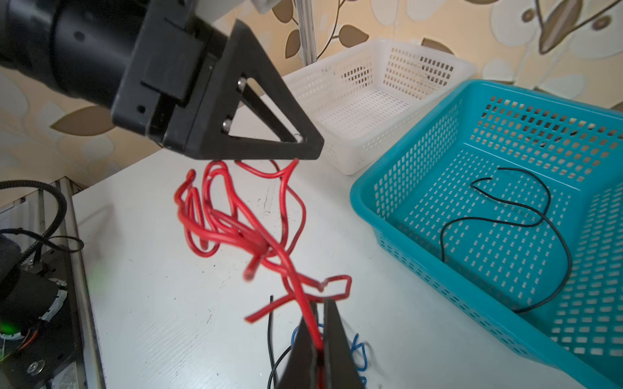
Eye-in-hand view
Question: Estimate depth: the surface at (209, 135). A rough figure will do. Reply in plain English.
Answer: The camera is 108 mm from the surface at (209, 135).

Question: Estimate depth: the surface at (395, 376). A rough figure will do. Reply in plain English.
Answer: The camera is 230 mm from the surface at (395, 376).

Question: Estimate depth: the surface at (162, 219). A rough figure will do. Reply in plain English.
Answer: The camera is 394 mm from the surface at (162, 219).

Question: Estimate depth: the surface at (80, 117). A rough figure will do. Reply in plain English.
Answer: The camera is 467 mm from the surface at (80, 117).

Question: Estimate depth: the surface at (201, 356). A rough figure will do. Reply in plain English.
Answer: The camera is 259 mm from the surface at (201, 356).

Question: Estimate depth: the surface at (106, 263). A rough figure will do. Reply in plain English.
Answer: The camera is 349 mm from the surface at (106, 263).

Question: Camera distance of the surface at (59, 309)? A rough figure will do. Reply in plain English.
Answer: Its depth is about 299 mm.

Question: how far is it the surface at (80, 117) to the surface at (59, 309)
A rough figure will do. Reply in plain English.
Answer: Looks like 375 mm.

